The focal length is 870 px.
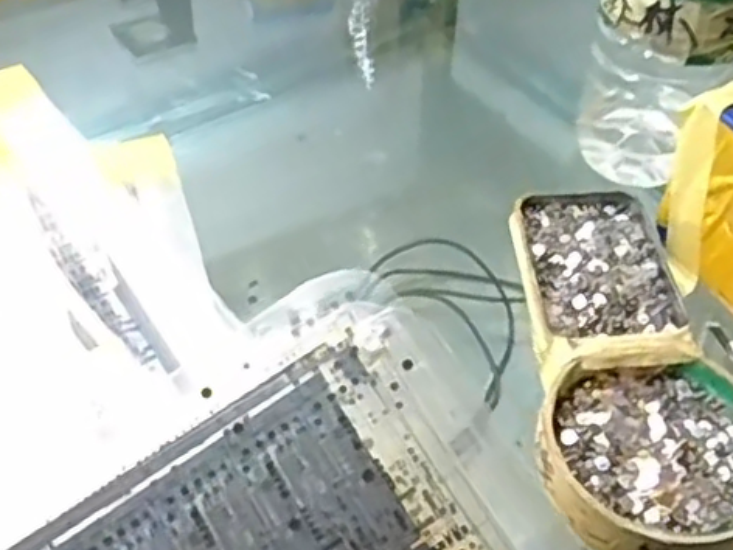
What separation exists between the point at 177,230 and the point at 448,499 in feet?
0.680

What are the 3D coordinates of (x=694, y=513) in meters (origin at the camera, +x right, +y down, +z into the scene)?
(0.113, 0.081, 0.296)

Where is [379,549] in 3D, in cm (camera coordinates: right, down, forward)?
(0.4, 7.0, 22.9)

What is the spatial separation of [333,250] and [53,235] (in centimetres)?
55.7

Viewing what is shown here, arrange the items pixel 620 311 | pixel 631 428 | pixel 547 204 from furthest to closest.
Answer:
pixel 547 204 > pixel 620 311 > pixel 631 428

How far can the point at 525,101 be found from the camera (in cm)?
80.0

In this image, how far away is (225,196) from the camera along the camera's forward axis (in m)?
0.718

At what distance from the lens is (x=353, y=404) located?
0.783ft

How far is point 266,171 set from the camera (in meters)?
0.724

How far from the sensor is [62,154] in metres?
0.428

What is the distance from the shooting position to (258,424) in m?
0.239

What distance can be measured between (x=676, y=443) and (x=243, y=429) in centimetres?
16.3

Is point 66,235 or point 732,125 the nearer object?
point 732,125

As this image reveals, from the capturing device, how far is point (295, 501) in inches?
9.20

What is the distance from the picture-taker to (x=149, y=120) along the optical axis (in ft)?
2.376

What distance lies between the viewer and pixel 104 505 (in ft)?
0.776

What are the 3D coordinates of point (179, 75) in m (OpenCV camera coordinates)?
(-0.146, -0.158, 0.687)

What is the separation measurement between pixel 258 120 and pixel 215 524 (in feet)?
1.704

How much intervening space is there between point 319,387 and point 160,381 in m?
0.121

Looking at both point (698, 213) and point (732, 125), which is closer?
point (732, 125)

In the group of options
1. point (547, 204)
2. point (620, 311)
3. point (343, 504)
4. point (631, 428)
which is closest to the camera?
point (343, 504)

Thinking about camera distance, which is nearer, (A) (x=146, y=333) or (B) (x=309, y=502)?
(B) (x=309, y=502)

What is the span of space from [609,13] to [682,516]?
211 millimetres
